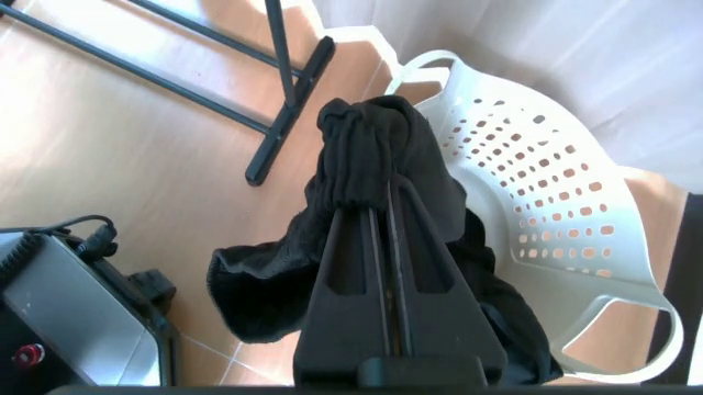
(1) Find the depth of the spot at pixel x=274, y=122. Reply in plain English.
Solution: Roughly 815 mm from the viewpoint.
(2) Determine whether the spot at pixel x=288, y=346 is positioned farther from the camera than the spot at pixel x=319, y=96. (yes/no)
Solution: no
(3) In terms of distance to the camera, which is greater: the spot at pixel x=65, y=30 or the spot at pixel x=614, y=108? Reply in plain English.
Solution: The spot at pixel x=65, y=30, it's more distant.
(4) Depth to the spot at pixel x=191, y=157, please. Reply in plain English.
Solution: Looks like 813 mm.
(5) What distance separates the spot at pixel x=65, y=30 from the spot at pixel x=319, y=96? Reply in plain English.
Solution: Around 635 mm.
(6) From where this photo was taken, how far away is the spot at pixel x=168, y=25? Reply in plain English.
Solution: Around 879 mm.
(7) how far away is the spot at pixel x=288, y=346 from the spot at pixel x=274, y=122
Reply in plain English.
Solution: Somewhere around 487 mm.
